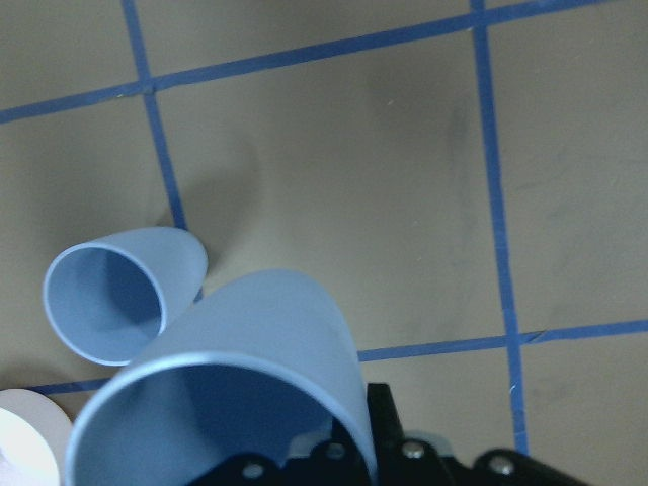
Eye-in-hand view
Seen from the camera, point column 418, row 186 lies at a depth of 35 centimeters.
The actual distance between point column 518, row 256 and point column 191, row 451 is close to 27 centimeters.
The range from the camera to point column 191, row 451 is 17 centimeters.
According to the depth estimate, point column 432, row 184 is 34 centimeters from the camera.
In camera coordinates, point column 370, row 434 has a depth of 12 centimeters.
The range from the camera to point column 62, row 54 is 35 centimeters.
